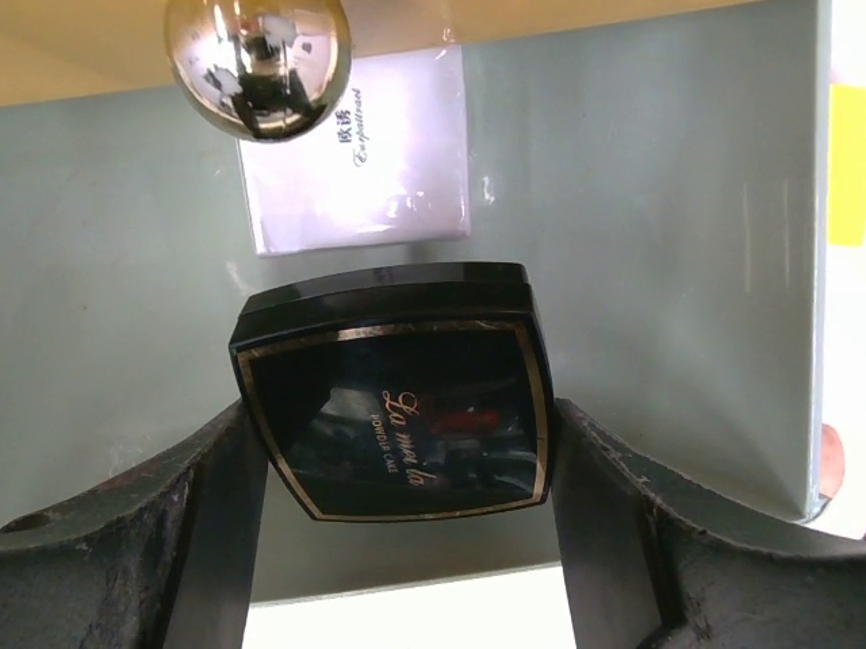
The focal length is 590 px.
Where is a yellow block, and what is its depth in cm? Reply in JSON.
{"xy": [861, 104], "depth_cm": 18.7}
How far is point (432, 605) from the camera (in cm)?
24.5
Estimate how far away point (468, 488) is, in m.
0.134
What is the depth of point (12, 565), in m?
0.049
